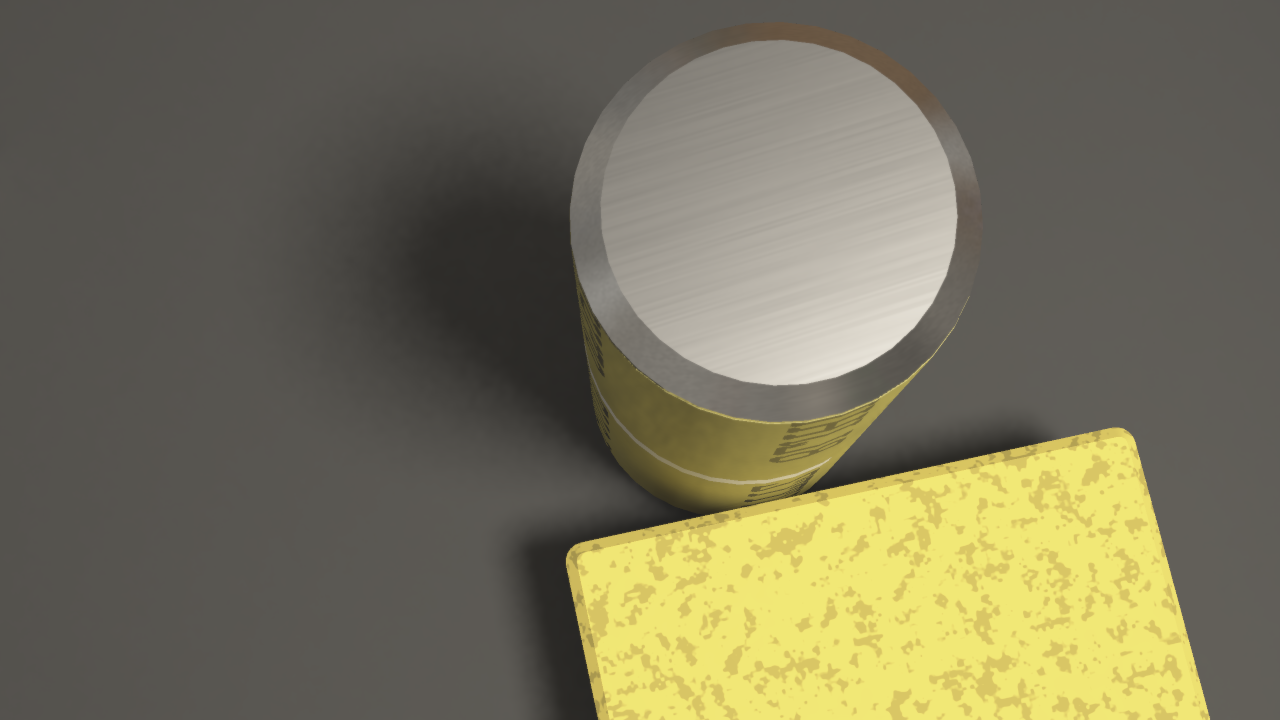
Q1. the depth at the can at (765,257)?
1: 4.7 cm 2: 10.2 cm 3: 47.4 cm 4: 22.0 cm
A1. 4

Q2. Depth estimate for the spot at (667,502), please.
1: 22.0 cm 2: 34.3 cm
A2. 2

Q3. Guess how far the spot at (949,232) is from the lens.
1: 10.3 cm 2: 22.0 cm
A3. 2

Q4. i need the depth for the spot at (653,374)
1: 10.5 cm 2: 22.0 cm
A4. 2

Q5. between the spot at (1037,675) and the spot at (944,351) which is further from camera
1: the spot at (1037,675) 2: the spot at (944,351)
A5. 2

